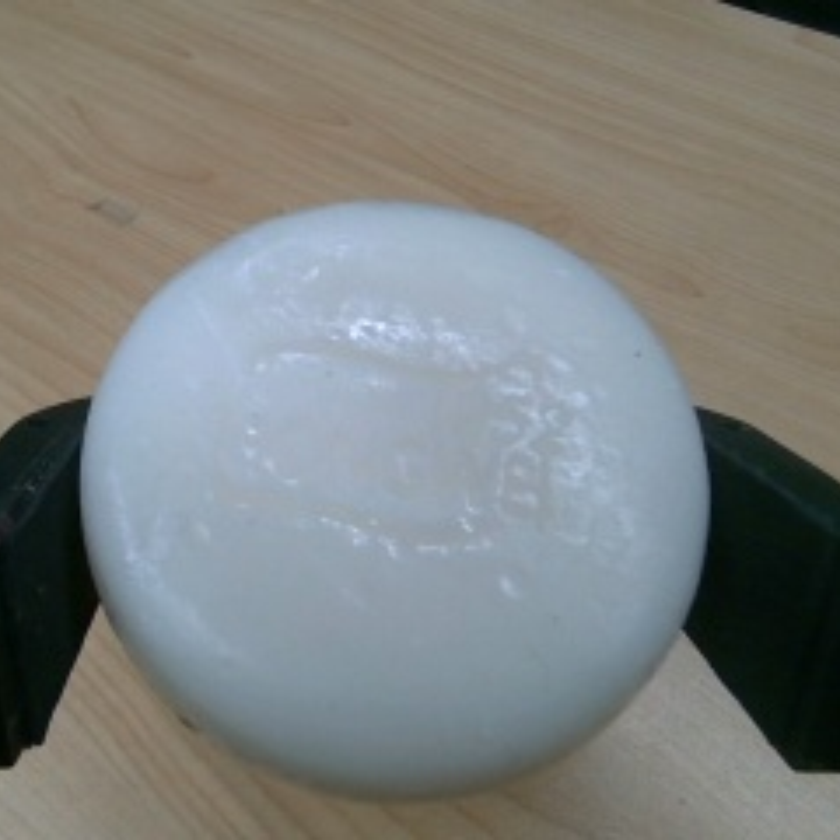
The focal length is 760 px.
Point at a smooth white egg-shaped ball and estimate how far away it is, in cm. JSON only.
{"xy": [397, 474], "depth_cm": 7.2}
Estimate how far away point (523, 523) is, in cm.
7.1
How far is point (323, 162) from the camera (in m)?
0.32
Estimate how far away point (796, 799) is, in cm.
18.0
